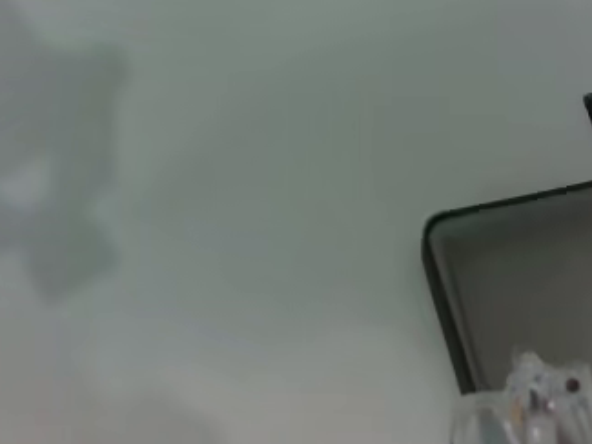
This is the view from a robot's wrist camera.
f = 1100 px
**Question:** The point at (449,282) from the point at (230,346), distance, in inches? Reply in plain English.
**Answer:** approx 2.8 inches

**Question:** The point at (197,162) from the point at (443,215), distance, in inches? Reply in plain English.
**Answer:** approx 3.5 inches

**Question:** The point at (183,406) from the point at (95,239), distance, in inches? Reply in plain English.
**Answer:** approx 2.6 inches

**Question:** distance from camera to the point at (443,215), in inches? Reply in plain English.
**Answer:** Estimated at 13.2 inches.

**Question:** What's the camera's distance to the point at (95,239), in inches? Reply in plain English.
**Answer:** 14.2 inches from the camera.

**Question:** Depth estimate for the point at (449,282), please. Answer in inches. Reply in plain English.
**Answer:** That's 13.0 inches.

